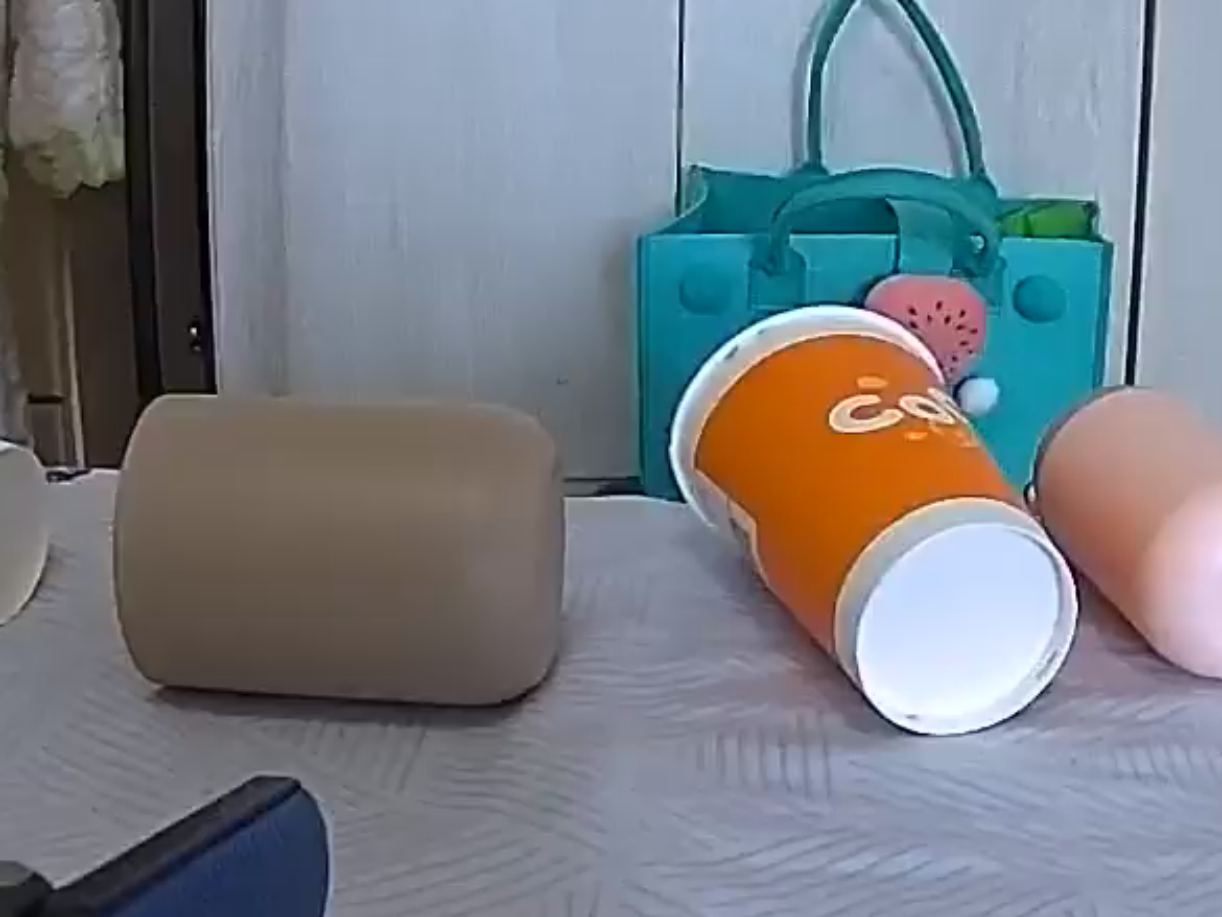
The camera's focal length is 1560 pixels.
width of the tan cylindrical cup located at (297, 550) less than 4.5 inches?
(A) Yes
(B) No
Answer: (A)
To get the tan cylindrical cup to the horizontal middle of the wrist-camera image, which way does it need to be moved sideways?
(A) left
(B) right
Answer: (B)
